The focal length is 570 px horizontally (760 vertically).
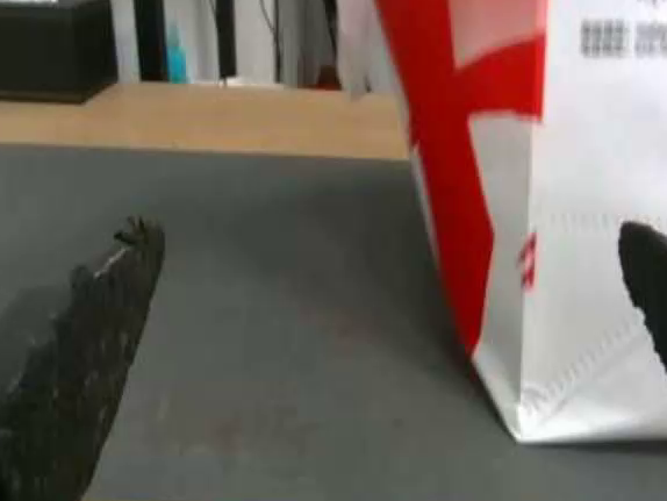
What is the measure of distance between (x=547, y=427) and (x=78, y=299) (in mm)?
277

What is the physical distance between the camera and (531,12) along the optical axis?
0.262 meters

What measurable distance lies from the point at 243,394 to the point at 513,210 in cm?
17.1

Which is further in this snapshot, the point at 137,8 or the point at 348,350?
the point at 137,8

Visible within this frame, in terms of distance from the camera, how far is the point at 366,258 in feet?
1.488

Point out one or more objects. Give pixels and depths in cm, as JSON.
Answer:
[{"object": "dark mat", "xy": [262, 322], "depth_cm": 38.6}]

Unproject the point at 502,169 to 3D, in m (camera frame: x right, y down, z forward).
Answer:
(0.088, -0.031, 0.286)

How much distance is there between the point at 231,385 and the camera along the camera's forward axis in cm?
34.0

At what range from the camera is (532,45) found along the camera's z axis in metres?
0.264

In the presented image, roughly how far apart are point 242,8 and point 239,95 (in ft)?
3.714

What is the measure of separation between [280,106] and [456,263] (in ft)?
1.635

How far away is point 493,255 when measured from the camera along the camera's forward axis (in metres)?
0.301

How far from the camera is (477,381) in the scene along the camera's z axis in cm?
34.4

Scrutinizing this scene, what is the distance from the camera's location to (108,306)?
102 mm

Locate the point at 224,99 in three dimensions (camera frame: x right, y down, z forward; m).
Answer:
(-0.153, -0.161, 0.807)

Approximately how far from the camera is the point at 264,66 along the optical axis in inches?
75.70

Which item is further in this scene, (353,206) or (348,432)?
(353,206)

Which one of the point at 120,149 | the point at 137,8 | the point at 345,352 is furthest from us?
the point at 137,8
